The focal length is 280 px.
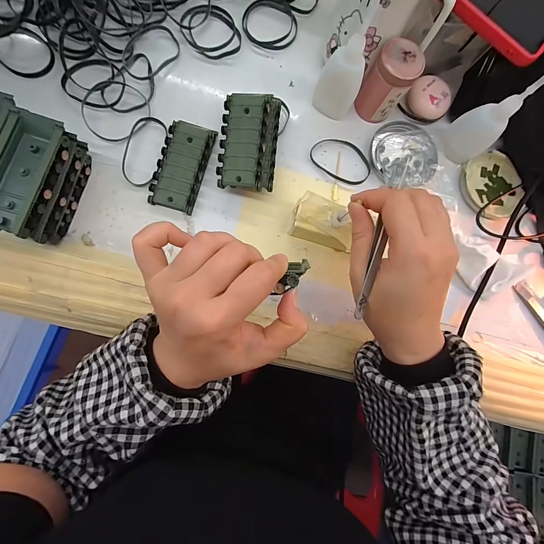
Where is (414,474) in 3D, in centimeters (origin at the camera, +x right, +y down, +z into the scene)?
(11.2, 15.9, 21.9)

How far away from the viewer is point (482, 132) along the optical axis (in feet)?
0.949

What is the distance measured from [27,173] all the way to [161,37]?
0.206 metres

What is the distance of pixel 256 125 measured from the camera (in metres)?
0.267

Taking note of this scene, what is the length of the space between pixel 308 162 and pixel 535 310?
12.05 inches

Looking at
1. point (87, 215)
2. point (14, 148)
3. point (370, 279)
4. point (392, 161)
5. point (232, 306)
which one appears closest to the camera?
point (232, 306)

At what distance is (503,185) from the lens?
13.18 inches

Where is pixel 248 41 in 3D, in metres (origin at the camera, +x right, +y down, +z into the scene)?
(-0.027, -0.263, 0.319)

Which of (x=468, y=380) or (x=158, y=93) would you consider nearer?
(x=468, y=380)

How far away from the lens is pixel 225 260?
0.167 meters

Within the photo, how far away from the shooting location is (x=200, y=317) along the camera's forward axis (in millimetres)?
158

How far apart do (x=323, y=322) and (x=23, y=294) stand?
0.283m

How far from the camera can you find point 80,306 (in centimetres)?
25.8

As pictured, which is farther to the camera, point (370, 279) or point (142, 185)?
point (142, 185)

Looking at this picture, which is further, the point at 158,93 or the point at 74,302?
the point at 158,93

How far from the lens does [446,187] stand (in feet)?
1.032

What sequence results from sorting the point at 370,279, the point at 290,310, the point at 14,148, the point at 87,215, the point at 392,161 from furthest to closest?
the point at 392,161 → the point at 87,215 → the point at 14,148 → the point at 370,279 → the point at 290,310

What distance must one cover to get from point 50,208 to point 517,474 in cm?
73.4

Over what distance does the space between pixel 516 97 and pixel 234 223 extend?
287mm

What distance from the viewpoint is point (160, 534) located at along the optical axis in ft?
1.114

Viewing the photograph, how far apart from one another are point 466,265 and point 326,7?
13.72 inches

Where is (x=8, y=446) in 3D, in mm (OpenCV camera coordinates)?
(-221, 147, 234)

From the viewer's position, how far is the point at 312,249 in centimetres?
29.9
